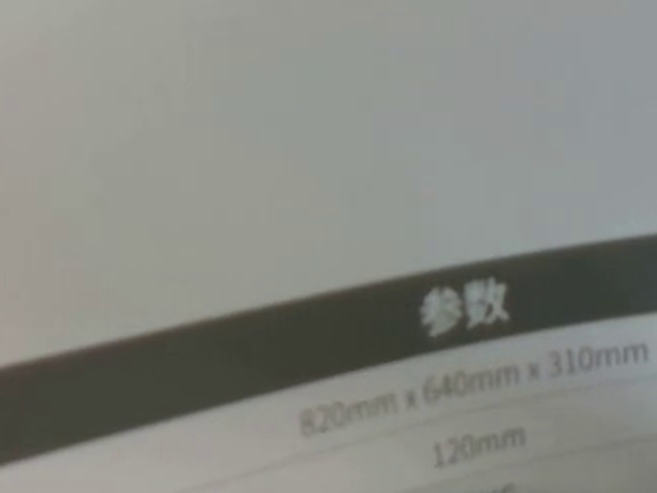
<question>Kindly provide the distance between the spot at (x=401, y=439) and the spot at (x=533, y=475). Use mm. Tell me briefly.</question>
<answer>Just about 15 millimetres.</answer>
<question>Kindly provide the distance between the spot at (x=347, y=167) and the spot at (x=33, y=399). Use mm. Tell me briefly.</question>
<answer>Just about 34 millimetres.</answer>
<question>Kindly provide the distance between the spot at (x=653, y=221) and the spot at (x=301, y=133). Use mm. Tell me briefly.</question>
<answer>Just about 38 millimetres.</answer>
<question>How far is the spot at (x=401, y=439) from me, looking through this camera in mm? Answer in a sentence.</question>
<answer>The depth is 111 millimetres.</answer>
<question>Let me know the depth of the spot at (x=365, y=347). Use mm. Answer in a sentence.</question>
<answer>It's roughly 109 millimetres from the lens.</answer>
